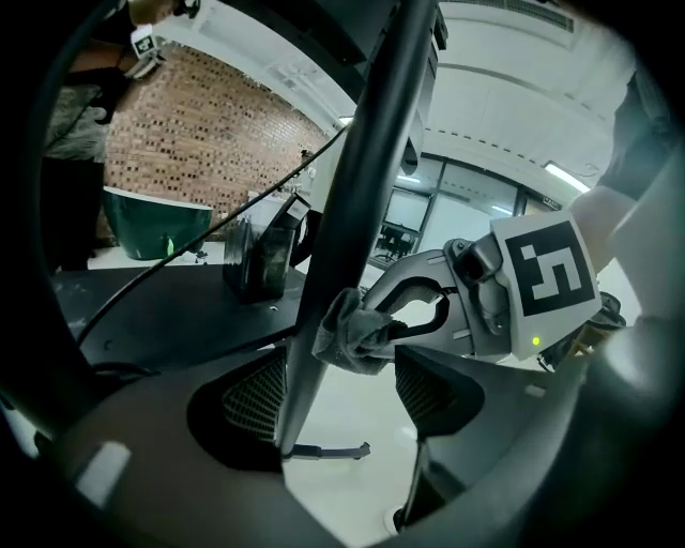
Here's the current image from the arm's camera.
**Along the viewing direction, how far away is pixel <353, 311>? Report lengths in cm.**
12.8

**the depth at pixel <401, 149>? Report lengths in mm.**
113

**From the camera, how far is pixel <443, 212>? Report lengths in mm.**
2834

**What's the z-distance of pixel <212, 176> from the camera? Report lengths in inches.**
63.7

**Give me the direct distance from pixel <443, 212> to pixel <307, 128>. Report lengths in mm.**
3129

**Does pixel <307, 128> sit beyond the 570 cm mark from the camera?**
No.

